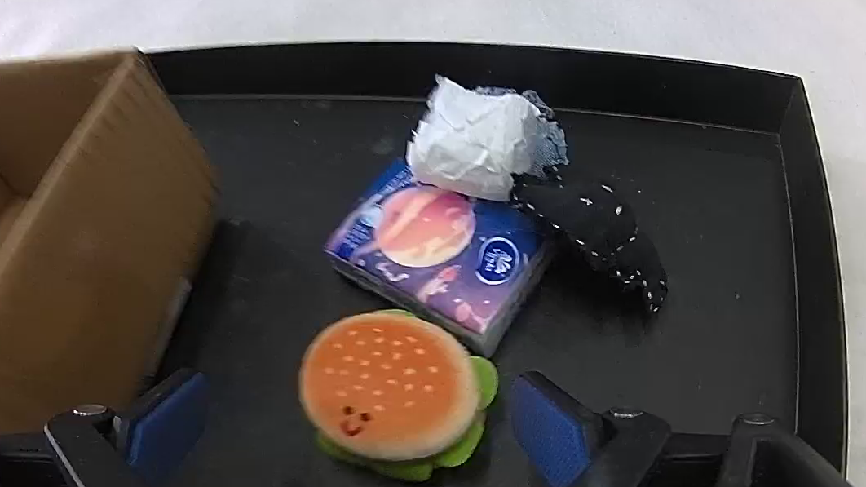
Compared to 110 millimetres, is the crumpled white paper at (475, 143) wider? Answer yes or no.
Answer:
no
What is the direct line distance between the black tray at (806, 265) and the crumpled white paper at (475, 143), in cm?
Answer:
13.5 centimetres
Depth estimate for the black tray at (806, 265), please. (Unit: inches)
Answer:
7.1 inches
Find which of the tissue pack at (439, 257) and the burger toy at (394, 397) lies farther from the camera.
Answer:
the tissue pack
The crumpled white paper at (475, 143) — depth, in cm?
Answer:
20.9 centimetres
